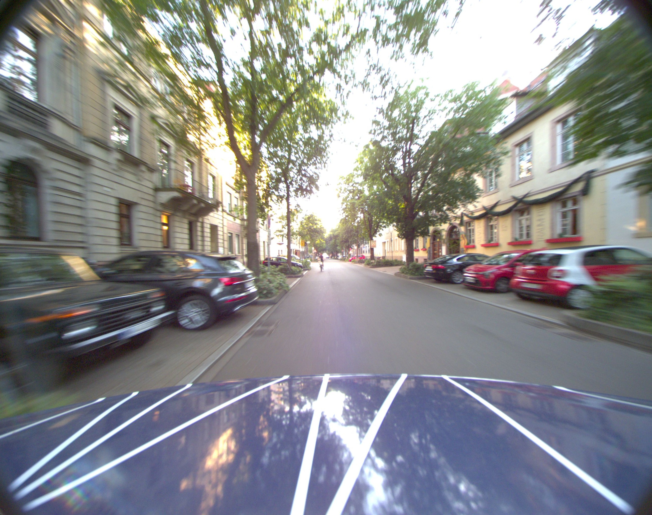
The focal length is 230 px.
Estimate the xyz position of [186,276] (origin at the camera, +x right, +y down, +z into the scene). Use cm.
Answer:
(-293, 34, 475)

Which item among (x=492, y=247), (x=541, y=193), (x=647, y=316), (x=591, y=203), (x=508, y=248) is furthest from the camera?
(x=492, y=247)

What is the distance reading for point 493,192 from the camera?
15394mm

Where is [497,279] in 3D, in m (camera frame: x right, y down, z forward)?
(5.93, 0.66, 7.96)

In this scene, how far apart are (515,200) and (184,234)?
1973cm

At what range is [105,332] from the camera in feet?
9.06

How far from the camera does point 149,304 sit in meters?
3.66

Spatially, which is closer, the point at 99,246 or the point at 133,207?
the point at 99,246

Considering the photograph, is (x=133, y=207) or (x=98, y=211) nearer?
(x=98, y=211)

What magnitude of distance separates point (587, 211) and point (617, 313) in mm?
8802

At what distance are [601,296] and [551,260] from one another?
209 centimetres

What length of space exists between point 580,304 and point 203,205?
643 inches

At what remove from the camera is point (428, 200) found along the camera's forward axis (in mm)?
11867

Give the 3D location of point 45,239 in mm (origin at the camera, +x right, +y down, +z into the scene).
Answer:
(-8504, -608, 6900)

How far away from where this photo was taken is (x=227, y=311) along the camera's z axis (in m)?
4.62

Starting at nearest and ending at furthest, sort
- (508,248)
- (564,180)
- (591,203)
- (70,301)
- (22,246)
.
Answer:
(70,301) < (22,246) < (591,203) < (564,180) < (508,248)

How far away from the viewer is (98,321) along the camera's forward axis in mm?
2738

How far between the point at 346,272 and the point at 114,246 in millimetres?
15038

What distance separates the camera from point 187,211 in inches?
524

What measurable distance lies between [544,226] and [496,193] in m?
4.17

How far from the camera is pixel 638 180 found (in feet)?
12.8

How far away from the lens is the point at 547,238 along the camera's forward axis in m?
11.8

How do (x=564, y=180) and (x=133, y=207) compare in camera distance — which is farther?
(x=564, y=180)
